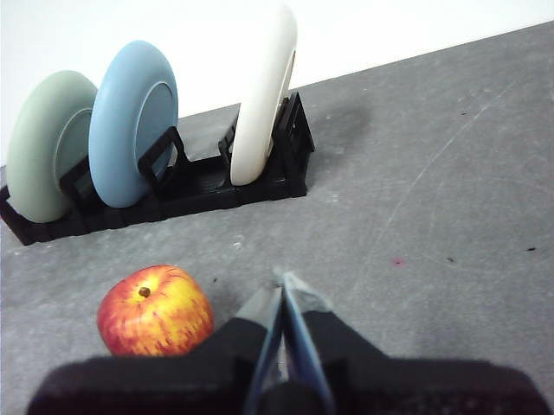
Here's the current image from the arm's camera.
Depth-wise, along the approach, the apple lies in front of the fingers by 3.4 inches.
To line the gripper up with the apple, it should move 3.1 inches left and 3.0 inches down.
